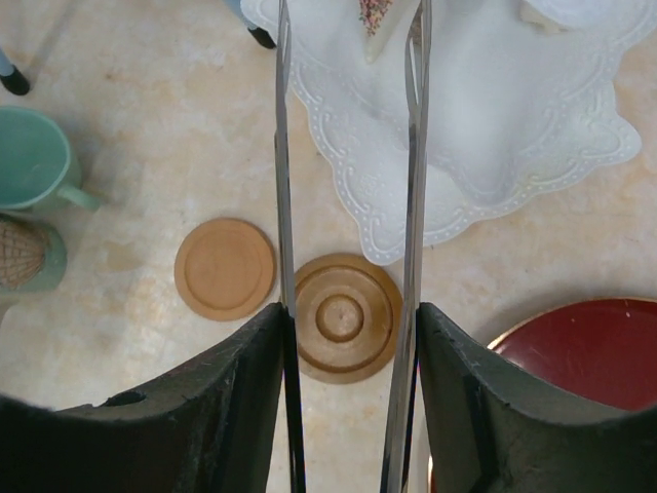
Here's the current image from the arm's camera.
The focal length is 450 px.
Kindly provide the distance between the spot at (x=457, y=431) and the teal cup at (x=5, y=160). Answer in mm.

452

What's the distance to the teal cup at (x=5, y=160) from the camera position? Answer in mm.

403

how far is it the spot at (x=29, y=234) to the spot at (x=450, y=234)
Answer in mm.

346

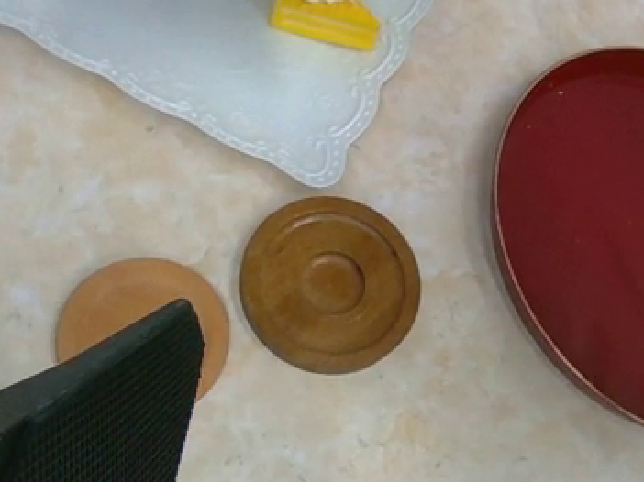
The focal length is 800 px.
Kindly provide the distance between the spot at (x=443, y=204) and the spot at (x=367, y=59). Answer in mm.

113

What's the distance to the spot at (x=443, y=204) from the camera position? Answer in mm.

528

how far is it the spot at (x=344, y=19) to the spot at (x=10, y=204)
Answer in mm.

234

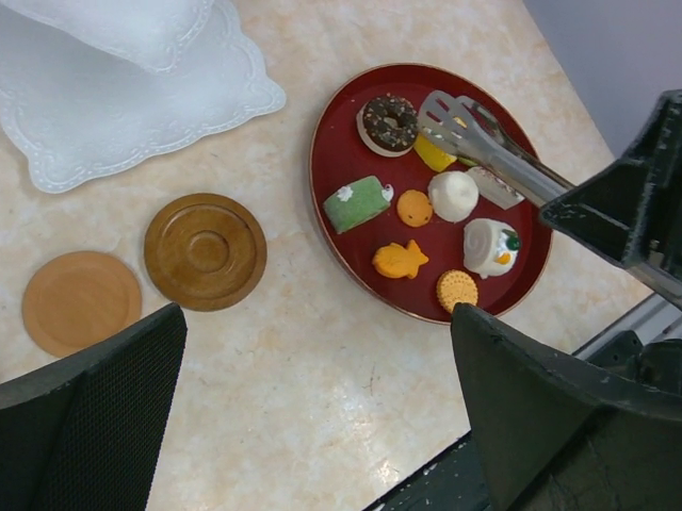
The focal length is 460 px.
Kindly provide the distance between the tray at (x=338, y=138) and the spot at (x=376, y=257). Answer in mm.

138

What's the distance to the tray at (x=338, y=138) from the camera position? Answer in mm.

500

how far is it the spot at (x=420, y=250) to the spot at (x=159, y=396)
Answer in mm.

391

